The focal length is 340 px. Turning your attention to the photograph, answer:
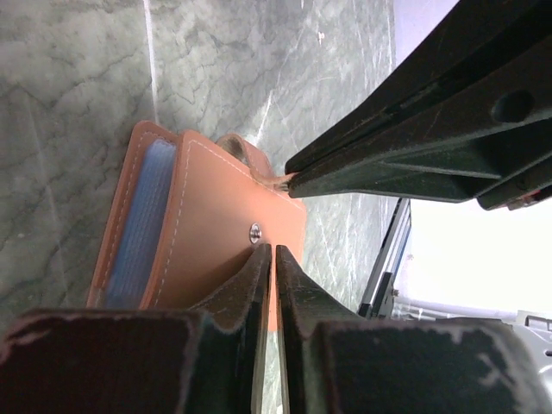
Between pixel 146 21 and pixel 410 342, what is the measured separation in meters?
0.13

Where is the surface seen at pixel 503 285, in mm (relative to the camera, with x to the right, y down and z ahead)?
(431, 143, 631)

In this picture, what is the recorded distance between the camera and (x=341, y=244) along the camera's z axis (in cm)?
31.4

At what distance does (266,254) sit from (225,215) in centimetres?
2.3

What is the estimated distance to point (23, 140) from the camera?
0.290 ft

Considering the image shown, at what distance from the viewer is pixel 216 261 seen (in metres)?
0.12

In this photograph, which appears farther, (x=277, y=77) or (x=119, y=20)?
(x=277, y=77)

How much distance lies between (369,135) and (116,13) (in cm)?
9.3

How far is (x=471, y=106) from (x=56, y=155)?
119 mm

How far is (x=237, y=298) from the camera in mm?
85

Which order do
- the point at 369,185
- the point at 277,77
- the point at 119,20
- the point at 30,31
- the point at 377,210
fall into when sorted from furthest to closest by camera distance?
the point at 377,210
the point at 277,77
the point at 369,185
the point at 119,20
the point at 30,31

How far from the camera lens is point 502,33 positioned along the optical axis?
0.09m

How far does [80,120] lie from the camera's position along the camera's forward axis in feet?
0.33

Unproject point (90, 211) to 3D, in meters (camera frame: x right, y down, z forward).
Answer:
(-0.058, 0.001, 0.106)

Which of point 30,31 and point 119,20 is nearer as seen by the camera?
point 30,31

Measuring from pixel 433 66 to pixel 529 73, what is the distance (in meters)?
0.03

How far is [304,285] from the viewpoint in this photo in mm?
96

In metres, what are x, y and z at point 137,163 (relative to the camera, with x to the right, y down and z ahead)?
(-0.047, -0.016, 0.114)

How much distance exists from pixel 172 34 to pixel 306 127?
0.403 feet

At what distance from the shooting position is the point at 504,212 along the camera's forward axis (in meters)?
0.56

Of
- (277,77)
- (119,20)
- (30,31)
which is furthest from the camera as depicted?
(277,77)

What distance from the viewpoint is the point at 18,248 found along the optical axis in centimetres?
8.9

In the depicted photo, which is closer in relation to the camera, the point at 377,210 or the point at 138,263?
the point at 138,263
